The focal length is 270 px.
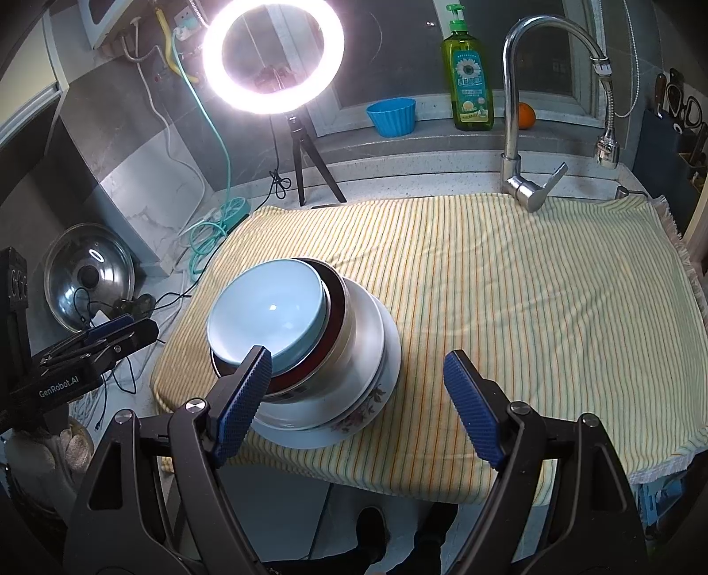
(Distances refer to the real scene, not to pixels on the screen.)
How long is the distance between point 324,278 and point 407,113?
44.2 cm

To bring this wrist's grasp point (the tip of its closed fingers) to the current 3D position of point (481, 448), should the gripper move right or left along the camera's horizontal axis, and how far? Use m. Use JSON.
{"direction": "right", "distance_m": 0.040}

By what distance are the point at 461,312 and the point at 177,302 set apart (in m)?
0.565

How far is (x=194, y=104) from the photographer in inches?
20.15

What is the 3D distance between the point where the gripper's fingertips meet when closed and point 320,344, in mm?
71

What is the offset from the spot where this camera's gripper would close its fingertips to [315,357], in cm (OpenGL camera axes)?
(-3.0, -1.9, -6.0)

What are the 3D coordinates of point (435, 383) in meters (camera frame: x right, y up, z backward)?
(0.080, -0.105, -0.252)

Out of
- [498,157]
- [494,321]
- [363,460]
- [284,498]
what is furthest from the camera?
[284,498]

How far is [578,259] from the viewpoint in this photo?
282 millimetres

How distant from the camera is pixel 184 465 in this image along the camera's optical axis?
0.152 feet

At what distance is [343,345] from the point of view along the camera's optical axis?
0.211 m

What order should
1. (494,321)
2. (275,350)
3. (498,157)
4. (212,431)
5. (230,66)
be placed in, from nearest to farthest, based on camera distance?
1. (212,431)
2. (275,350)
3. (494,321)
4. (230,66)
5. (498,157)

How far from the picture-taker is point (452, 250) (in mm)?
355

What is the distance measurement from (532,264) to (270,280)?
0.317 meters

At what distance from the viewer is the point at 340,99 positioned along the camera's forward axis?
587mm

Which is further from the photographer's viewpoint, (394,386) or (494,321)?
(494,321)

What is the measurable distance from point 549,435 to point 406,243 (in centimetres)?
34.2

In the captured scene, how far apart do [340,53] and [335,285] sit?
0.393m

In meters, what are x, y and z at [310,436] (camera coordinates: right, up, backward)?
(-0.042, -0.148, -0.224)

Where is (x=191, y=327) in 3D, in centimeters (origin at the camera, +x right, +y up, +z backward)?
(-28.4, -8.3, -40.7)

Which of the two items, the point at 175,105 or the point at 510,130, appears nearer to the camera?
the point at 510,130

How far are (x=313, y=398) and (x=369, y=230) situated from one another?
283mm

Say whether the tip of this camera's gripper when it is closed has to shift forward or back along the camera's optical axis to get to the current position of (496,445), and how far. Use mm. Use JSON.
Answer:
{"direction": "back", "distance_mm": 67}

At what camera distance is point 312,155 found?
0.500m

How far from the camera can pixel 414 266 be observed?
0.354 m

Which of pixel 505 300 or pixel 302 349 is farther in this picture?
pixel 505 300

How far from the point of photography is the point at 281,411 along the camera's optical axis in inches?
8.73
